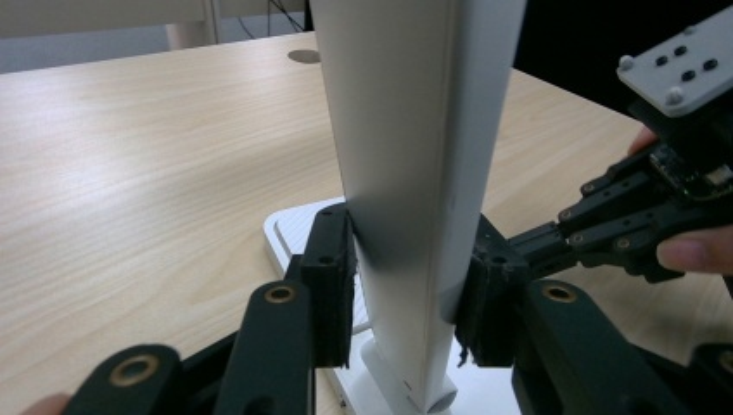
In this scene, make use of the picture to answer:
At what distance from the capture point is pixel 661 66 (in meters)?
0.16

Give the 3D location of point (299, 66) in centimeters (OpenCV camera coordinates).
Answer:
(-8.2, -17.6, 46.4)

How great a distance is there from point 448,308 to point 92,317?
0.19 metres

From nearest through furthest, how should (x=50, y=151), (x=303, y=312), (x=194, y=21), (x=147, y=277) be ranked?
1. (x=303, y=312)
2. (x=147, y=277)
3. (x=50, y=151)
4. (x=194, y=21)

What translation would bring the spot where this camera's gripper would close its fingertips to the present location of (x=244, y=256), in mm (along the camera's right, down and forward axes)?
(-84, 22, 117)

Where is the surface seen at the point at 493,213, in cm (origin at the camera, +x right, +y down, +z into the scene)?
(9.8, 0.4, 28.8)

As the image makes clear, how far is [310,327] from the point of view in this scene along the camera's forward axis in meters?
0.06

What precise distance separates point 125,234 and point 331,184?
14.2cm

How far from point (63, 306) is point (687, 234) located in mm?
305

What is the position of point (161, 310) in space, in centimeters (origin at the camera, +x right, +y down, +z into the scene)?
(-10.8, 5.4, 19.7)

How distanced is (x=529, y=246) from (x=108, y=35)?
264.1 cm

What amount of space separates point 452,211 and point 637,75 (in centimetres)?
16.5

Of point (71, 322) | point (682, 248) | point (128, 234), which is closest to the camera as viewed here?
point (682, 248)

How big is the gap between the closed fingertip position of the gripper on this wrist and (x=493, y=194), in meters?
0.22

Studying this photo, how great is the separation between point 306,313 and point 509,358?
0.05 m

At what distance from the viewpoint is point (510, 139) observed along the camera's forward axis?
1.248 ft

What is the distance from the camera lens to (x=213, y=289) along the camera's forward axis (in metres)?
0.21

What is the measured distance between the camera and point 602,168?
35.7 centimetres

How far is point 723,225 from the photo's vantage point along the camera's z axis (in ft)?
0.53

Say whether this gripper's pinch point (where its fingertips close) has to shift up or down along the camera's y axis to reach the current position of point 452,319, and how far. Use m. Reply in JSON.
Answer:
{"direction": "down", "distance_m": 0.018}

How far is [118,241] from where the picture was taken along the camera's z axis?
0.23 metres

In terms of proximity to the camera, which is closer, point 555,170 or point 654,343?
point 654,343

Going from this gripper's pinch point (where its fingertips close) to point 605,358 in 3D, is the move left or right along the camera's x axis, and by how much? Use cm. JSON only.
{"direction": "right", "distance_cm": 2.5}

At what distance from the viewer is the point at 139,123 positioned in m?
0.33

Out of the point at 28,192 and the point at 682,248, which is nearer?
the point at 682,248

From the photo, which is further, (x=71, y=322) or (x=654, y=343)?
(x=654, y=343)

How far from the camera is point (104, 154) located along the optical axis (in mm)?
290
